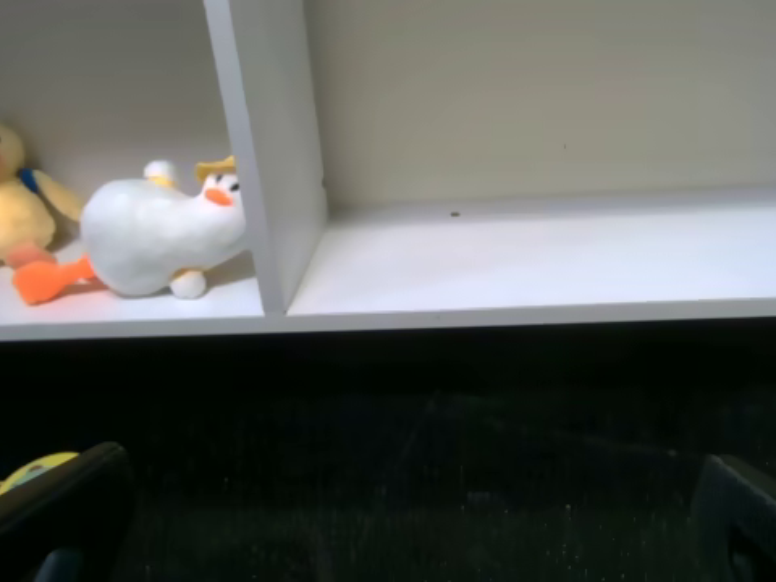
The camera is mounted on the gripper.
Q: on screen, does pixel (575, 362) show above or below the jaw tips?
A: Above.
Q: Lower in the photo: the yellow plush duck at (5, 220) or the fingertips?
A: The fingertips.
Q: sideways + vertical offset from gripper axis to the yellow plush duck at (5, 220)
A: 301 mm left / 68 mm down.
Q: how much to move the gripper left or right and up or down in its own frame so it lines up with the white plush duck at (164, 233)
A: 143 mm left / 48 mm down.
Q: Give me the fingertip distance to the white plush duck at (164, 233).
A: Approximately 277 mm.
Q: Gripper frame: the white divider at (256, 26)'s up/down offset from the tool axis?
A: 67 mm up.
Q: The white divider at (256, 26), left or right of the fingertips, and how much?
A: 75 mm left.
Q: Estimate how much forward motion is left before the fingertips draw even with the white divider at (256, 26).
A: Approximately 245 mm.
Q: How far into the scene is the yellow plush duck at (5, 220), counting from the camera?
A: Approximately 409 mm.
